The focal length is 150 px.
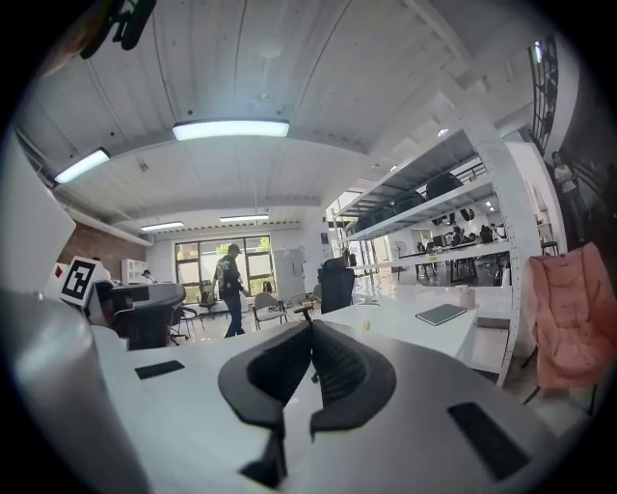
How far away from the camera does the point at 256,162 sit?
234.4 centimetres

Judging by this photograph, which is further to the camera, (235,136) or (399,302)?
(235,136)

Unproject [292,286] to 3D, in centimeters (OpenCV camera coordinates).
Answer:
(-69.1, 127.4, 546.6)

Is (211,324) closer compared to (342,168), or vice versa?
(342,168)

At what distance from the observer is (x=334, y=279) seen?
1.761 m

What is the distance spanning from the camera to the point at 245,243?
5.210m

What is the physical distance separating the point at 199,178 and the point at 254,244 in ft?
10.494

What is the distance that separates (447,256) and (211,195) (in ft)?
13.897

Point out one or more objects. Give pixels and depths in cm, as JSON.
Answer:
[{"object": "utility knife", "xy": [366, 326], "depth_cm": 73.4}]

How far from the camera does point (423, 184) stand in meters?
1.532

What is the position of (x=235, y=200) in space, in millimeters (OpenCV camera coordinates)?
(-1925, -1344, 3405)

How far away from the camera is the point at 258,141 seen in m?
1.871

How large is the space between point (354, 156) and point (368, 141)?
43.1cm

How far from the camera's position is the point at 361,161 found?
2456 millimetres

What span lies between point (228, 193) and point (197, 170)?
100.7cm

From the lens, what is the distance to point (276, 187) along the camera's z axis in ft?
10.782

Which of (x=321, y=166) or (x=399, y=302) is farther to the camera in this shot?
(x=321, y=166)

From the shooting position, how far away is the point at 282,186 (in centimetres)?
330.2
